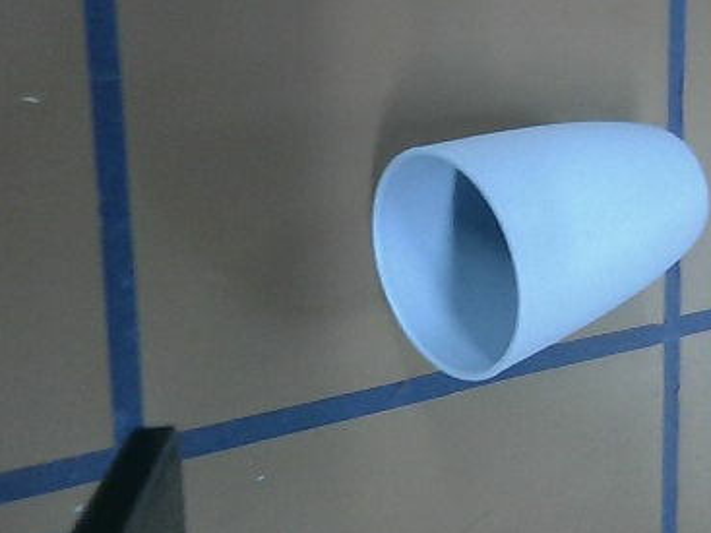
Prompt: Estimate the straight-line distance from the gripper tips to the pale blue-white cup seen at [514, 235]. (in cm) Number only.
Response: 12.0

